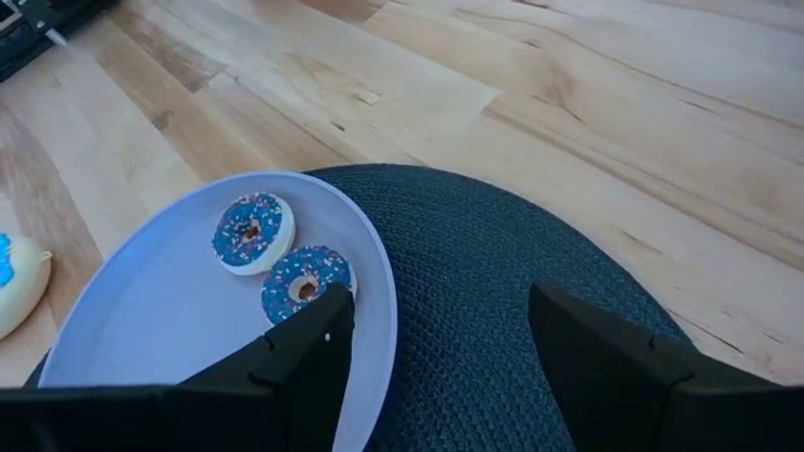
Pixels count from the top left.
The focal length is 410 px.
The camera sees the small donut at (255, 232) at a depth of 22.5 cm.
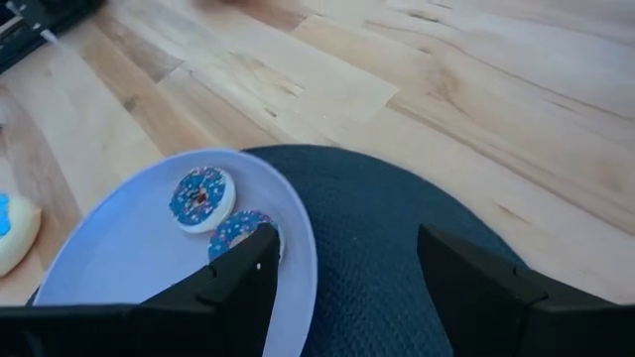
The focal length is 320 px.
The camera sees the lavender plate at a depth of 23.7 cm.
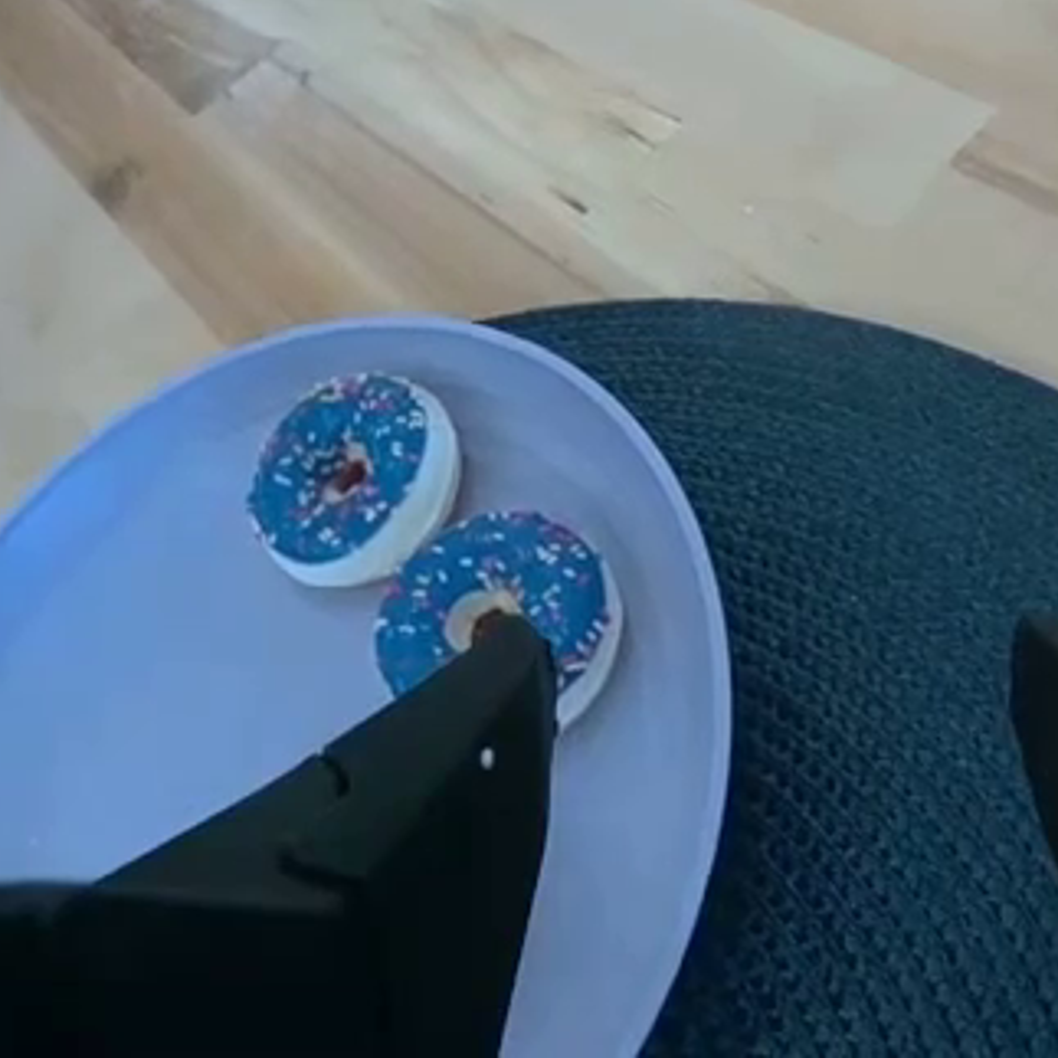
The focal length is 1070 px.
The camera sees the small donut at (358, 479) at a depth of 22.8 cm.
